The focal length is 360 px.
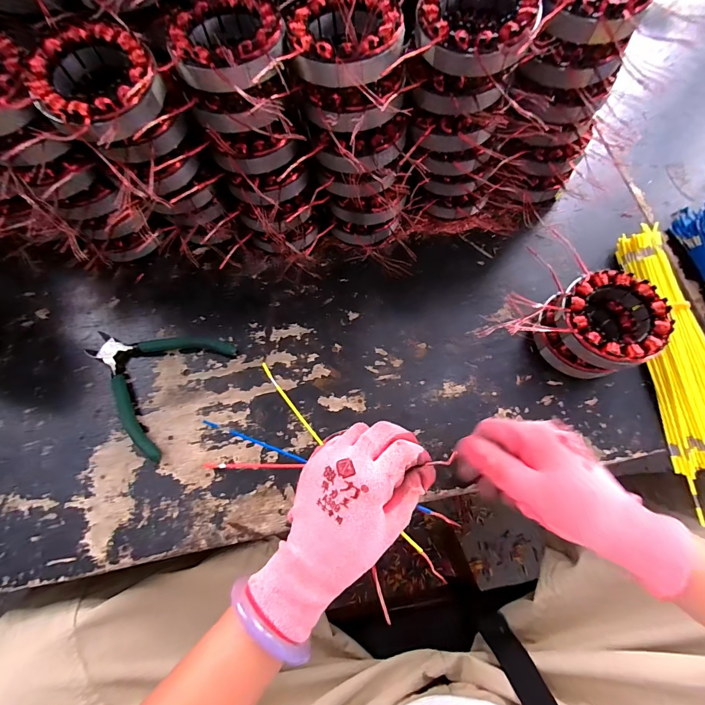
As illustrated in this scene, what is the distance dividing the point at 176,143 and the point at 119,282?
18.2cm

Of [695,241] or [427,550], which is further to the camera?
[427,550]

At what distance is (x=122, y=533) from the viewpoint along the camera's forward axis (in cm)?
31.7

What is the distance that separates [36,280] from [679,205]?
0.742 meters

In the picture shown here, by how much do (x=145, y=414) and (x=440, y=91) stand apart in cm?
39.2

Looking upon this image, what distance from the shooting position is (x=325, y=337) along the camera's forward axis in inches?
14.97

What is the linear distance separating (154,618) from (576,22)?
59.6 cm

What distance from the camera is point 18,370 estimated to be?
37.5cm

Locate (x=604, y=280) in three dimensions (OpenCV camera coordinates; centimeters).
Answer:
(22.8, -6.5, 32.4)

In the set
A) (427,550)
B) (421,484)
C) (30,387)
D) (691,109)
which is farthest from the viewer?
(427,550)

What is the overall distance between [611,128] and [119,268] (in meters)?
0.615

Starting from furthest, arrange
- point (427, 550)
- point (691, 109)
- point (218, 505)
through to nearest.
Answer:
point (427, 550) > point (691, 109) > point (218, 505)

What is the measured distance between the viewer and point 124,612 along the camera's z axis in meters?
0.321

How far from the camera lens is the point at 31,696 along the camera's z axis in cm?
26.8

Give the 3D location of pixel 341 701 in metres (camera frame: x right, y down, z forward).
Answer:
(-0.010, 0.326, 0.335)

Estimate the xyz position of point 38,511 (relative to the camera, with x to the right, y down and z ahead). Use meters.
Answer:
(-0.286, 0.144, 0.326)

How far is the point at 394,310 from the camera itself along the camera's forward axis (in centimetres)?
39.0

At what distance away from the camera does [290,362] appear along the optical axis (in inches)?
14.66

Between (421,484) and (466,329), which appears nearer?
(421,484)

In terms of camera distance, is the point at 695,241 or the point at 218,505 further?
the point at 695,241

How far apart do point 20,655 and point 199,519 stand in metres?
0.156

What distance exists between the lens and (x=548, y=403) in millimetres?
347

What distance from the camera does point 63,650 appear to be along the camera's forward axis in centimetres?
28.7
